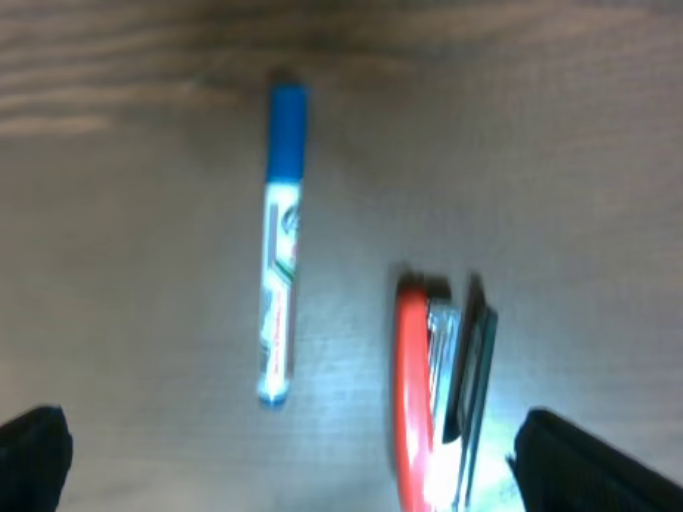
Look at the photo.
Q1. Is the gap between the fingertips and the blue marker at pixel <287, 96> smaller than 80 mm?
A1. no

